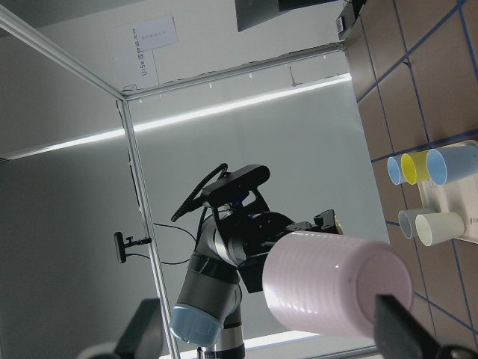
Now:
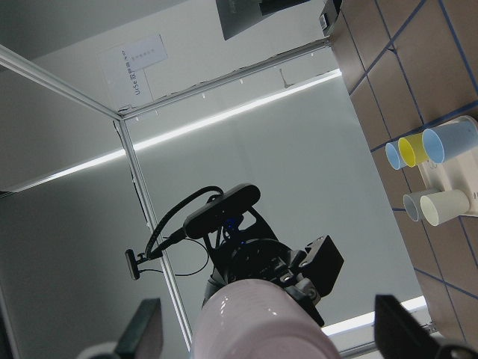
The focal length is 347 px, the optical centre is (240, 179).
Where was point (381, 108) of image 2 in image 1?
[387, 120]
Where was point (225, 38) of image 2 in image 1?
[239, 30]
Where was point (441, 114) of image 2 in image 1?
[447, 134]
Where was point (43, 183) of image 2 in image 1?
[39, 154]
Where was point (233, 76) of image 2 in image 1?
[242, 69]
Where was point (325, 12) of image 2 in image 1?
[343, 15]
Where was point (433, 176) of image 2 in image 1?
[432, 195]
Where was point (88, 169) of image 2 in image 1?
[85, 144]
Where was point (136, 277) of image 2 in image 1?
[122, 261]
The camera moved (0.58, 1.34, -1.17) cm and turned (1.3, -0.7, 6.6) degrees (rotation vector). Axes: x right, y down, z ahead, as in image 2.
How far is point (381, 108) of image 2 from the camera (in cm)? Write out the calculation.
Same point in image 1: (387, 120)
Lens distortion: small
Corrected for the turn = (387, 120) rotated by (-1.3, 0.7, -6.6) degrees = (384, 111)
Disparity in x = 384 - 381 = 3 px, too small to triangulate
Depth by eye ≈ 111.2 cm
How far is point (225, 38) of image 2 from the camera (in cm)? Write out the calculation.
Same point in image 1: (239, 30)
Lens distortion: small
Corrected for the turn = (239, 30) rotated by (-1.3, 0.7, -6.6) degrees = (227, 40)
Disparity in x = 227 - 225 = 2 px, too small to triangulate
Depth by eye ≈ 141.9 cm
